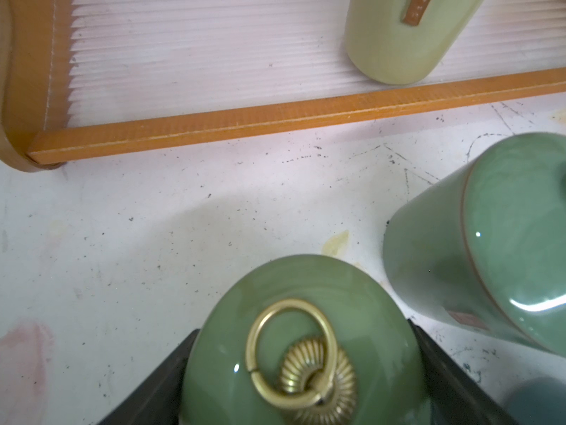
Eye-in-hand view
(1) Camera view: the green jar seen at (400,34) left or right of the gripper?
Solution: right
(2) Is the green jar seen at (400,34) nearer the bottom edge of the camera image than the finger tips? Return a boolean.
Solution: false
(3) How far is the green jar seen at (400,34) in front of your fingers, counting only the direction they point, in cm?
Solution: 11.0 cm
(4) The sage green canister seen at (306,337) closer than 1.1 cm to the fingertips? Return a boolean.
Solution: false
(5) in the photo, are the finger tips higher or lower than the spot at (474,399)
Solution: higher
